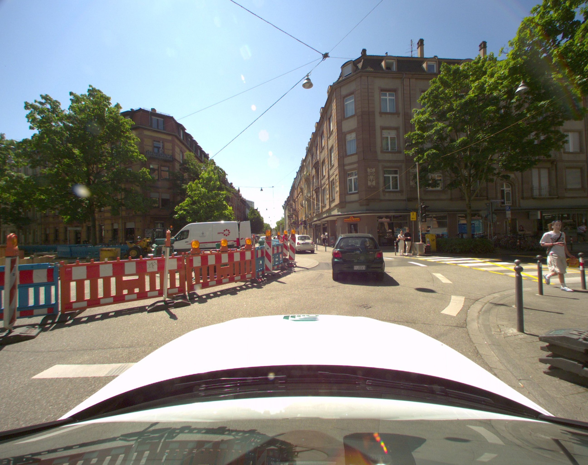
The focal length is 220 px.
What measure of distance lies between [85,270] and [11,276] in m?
1.18

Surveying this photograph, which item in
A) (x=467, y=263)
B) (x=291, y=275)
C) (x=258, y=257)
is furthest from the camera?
(x=467, y=263)

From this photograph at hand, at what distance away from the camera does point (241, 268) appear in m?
8.09

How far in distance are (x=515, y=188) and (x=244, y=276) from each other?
26839 millimetres

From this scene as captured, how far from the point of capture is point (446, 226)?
20.6 metres

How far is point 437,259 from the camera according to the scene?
1182 centimetres

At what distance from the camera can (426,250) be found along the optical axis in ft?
47.2

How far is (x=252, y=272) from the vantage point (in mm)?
7134

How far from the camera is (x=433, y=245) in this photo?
15.3m

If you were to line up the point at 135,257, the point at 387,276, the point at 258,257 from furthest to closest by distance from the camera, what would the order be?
the point at 135,257 > the point at 258,257 > the point at 387,276

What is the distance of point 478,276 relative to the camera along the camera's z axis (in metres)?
7.44

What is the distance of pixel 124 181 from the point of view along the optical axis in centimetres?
2519

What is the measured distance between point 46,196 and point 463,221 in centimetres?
4225

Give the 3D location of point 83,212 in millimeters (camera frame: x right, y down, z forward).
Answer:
(-22573, -1901, 23185)

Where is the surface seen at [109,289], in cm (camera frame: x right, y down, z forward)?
(-565, 173, 658)

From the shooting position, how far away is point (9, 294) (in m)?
6.39

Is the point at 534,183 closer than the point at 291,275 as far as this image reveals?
No

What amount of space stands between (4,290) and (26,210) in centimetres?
4280

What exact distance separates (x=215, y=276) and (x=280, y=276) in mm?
2345

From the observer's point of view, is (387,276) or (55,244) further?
(55,244)

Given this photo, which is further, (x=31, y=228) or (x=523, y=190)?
(x=31, y=228)

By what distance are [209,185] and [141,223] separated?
1187cm

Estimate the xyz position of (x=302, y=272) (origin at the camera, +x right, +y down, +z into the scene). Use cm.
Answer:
(16, 157, 855)
